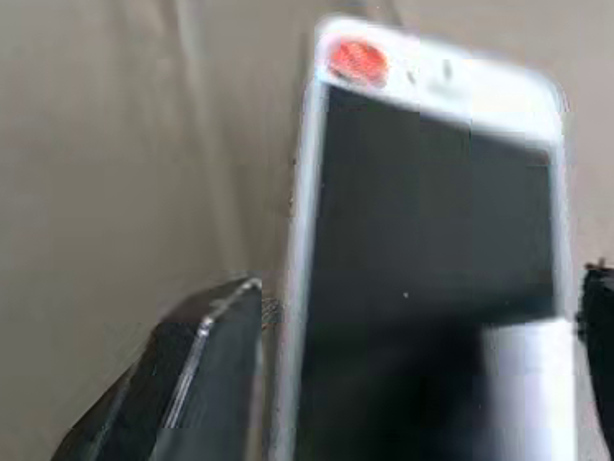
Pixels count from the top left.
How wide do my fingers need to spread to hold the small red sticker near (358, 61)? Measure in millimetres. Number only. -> 11
